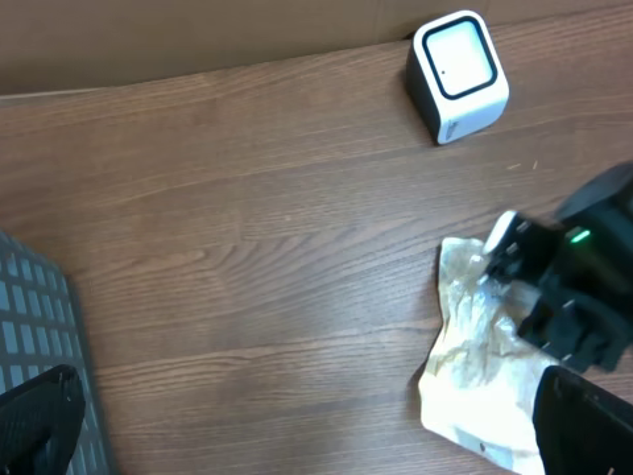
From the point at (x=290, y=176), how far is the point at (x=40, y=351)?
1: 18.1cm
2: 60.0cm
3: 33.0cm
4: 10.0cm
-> 3
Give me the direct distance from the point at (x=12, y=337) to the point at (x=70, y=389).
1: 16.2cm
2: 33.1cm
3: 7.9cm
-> 2
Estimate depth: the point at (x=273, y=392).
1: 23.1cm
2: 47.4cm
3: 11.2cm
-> 2
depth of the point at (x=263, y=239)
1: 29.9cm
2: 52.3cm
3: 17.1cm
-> 2
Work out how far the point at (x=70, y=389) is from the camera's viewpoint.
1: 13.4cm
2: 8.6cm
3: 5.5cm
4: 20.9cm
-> 2
